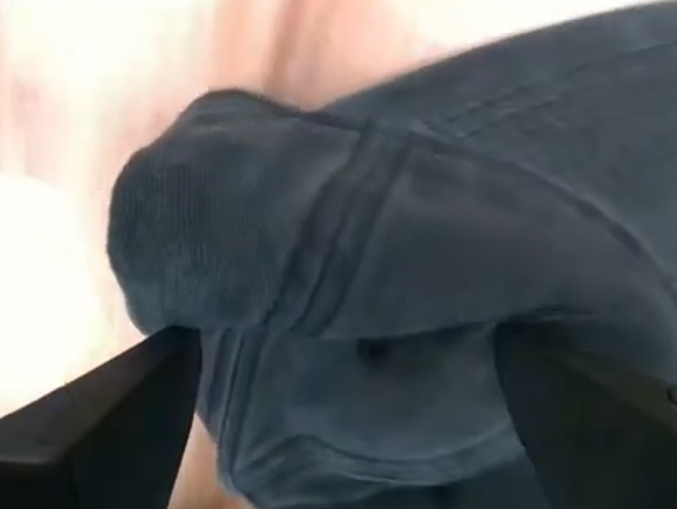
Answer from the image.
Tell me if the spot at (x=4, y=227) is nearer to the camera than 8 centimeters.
no

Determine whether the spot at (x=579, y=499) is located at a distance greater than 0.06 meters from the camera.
yes

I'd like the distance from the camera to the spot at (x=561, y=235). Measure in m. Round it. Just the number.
0.12

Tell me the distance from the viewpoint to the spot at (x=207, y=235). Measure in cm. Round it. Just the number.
11

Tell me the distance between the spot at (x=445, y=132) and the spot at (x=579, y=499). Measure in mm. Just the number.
85

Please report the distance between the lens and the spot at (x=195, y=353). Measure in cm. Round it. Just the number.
10

